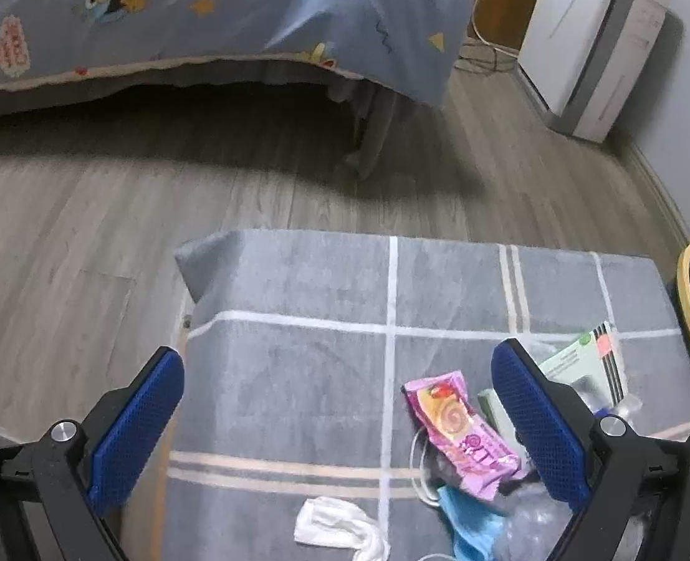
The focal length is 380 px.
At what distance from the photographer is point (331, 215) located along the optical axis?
67.8 centimetres

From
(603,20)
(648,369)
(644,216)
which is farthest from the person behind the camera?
(644,216)

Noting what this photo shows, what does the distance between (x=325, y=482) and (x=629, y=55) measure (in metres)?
1.183

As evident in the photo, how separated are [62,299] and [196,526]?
0.497 meters

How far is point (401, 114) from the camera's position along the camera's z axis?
764 mm

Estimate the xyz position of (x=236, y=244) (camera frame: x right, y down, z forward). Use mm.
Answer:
(-101, -33, 345)

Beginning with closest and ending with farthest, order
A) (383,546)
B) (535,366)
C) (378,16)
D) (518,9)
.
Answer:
(535,366) < (383,546) < (378,16) < (518,9)

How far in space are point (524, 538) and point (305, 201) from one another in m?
0.619

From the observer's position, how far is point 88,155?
27.43 inches

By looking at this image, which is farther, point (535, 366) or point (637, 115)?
point (637, 115)

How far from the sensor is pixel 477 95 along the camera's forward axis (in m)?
1.003

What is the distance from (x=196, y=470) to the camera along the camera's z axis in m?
0.239

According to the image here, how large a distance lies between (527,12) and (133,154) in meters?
1.517

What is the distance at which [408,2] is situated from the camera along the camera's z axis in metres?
0.484

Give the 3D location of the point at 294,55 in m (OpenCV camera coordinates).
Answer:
(-0.084, -0.371, 0.556)

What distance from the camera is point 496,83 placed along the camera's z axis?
107.7 cm

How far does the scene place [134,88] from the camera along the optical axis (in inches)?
33.22

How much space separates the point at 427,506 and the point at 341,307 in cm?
17.6

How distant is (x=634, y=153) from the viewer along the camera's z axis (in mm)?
874

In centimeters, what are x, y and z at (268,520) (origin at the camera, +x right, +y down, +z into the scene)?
(-5.1, 16.7, 22.4)

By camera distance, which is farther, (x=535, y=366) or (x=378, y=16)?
(x=378, y=16)

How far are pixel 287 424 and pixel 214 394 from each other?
0.193 feet

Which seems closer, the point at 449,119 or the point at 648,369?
the point at 648,369
